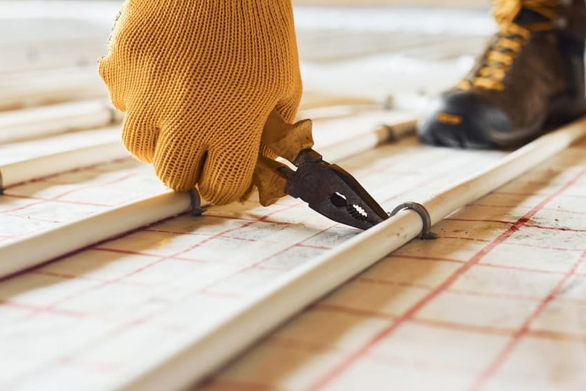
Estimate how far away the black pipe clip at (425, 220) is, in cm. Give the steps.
Edges: (396, 206), (437, 237)
Actual size ≈ 3.0 cm
Apparent size = √((437 − 396)² + (237 − 206)²) = 51 px
Focal length ≈ 1600 px
Distance from the camera = focal length × actual size / apparent size = 1600 × 3.0 / 51 = 94.1 cm
